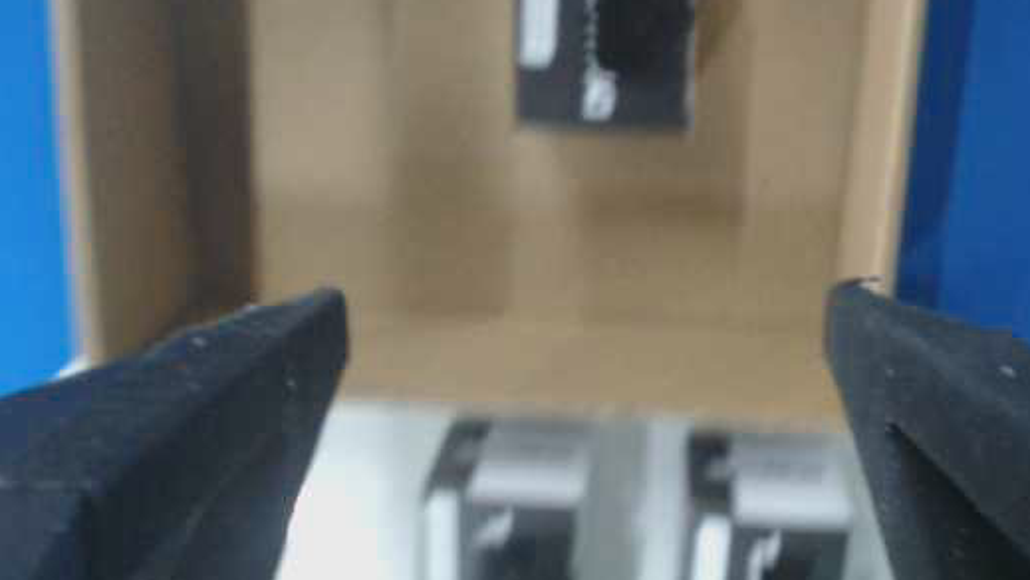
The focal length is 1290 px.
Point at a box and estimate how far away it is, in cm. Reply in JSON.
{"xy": [286, 36], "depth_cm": 39.4}
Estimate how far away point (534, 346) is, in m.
0.402
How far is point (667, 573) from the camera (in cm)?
43.9
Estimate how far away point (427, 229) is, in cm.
41.0
